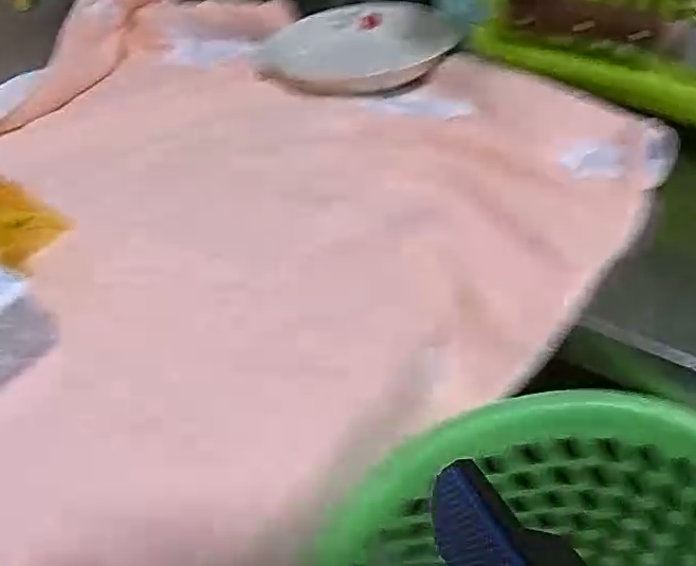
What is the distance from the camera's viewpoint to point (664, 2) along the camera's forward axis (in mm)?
396

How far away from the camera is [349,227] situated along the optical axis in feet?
1.239

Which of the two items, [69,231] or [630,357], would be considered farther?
[69,231]

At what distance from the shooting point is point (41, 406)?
277 millimetres

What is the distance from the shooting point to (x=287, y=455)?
257 mm

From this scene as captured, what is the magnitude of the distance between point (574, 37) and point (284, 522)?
0.385m

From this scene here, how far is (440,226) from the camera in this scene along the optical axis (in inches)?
14.63

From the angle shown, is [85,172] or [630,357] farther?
[85,172]

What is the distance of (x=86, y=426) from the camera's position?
0.879 feet

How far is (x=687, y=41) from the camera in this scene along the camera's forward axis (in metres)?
0.388

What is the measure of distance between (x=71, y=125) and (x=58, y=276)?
0.230 m

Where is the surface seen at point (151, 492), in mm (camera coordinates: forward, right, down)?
(241, -75, 84)

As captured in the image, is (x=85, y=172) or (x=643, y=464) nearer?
(x=643, y=464)

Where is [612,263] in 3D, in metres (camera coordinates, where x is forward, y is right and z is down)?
(0.360, 0.157, -0.011)

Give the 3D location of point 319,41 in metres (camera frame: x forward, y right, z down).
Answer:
(0.619, -0.020, -0.239)

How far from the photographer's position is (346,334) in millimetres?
311

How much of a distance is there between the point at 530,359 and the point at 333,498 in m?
0.127

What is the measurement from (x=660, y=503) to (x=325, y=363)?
21.2 cm

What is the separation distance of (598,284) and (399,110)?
229 millimetres

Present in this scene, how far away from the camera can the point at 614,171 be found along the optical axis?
0.401 meters

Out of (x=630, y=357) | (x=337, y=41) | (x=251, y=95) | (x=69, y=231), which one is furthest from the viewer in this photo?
(x=337, y=41)

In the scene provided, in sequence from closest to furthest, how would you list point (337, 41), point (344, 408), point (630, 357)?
point (344, 408) < point (630, 357) < point (337, 41)

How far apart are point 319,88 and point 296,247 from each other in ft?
0.748
